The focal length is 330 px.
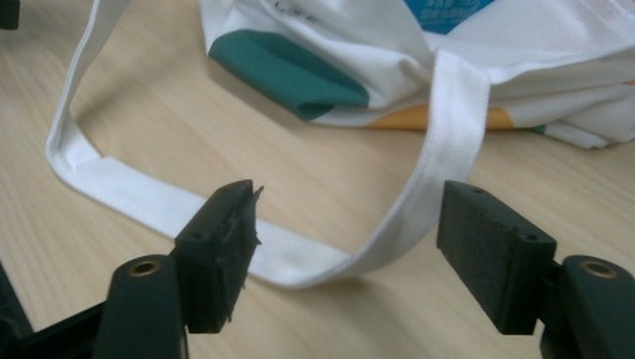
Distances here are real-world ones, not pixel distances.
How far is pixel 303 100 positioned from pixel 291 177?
0.142ft

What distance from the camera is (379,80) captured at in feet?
0.576

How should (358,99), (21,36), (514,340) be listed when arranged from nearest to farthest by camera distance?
(514,340) < (358,99) < (21,36)

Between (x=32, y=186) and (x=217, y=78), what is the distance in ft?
0.404

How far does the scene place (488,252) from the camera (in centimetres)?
7.6

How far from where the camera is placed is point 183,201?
0.169m

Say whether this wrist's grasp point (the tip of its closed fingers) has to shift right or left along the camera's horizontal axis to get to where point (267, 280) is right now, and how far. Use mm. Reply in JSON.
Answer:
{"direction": "left", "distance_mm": 31}

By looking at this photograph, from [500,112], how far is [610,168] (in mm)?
66

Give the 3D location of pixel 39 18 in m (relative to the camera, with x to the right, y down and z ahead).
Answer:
(-0.228, -0.132, 0.266)

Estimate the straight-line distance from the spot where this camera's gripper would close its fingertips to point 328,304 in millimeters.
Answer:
56

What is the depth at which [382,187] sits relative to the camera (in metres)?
0.172

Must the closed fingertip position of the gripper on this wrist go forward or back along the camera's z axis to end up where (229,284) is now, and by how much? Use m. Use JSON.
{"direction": "back", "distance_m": 0.040}

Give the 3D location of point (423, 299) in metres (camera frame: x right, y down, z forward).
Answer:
(0.046, 0.053, 0.141)

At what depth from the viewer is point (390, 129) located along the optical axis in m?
0.193

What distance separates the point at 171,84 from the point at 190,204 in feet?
0.327

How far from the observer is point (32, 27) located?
0.259 meters

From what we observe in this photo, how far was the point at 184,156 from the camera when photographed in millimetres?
187

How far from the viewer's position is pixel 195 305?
6.8 centimetres

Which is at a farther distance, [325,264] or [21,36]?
[21,36]

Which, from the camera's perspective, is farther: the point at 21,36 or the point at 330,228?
the point at 21,36

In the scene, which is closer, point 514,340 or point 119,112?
point 514,340

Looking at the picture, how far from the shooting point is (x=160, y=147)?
0.191 m

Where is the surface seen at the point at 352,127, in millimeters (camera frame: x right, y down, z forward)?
(21, -31, 194)

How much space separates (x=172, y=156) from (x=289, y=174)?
0.069 meters

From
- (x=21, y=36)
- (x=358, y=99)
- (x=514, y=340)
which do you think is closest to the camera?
(x=514, y=340)

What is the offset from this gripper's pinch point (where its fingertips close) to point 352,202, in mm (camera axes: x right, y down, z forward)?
(9, 6, 55)

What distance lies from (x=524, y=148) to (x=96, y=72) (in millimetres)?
284
